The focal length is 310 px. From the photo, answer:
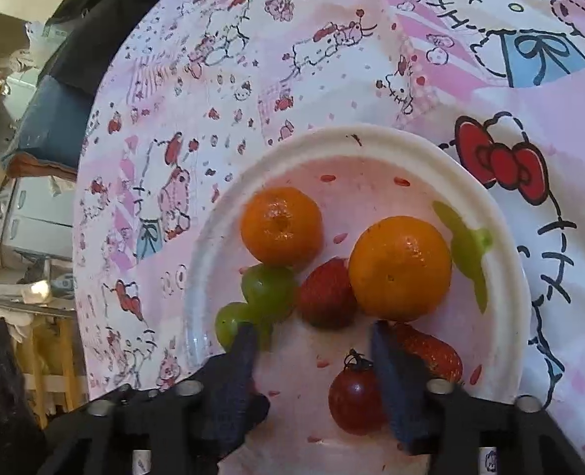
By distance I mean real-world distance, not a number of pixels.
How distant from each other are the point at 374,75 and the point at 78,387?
1.824 m

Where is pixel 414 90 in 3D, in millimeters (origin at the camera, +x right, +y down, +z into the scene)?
(57, -72, 128)

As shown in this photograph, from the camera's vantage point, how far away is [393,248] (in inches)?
4.38

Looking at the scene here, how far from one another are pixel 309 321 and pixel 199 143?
0.584 ft

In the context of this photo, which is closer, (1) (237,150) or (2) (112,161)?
(1) (237,150)

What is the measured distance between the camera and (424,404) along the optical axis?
0.064m

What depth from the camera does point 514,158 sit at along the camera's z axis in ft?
0.318

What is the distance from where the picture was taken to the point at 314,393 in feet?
0.507

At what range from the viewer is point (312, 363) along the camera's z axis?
16.0 centimetres

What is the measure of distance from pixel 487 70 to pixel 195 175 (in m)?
0.212

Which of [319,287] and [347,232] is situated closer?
[319,287]

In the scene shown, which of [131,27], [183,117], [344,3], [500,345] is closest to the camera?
[500,345]

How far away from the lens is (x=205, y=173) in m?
0.228

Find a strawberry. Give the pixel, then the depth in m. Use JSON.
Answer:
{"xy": [328, 291], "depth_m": 0.136}

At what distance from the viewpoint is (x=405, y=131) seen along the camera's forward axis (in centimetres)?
13.3

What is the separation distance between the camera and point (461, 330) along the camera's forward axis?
112 millimetres

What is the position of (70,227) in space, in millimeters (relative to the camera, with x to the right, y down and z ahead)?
(-1807, -106, 2028)

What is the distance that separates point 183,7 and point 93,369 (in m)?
0.580
